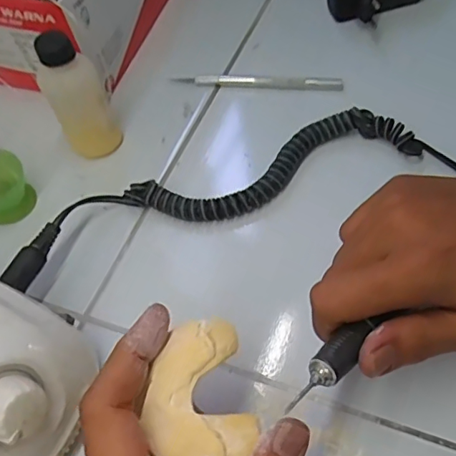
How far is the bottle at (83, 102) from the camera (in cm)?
34.0
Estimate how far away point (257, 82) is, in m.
0.404
